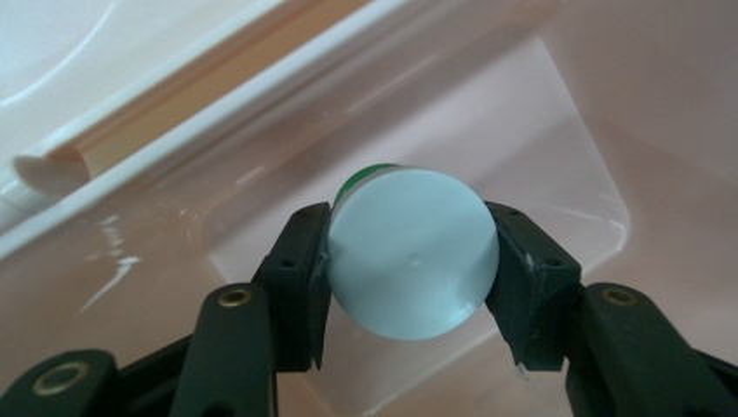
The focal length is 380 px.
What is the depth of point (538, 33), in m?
0.191
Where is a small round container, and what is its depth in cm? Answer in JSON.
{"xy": [413, 247], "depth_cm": 8.9}
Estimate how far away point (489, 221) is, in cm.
9.0
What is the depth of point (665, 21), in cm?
14.1
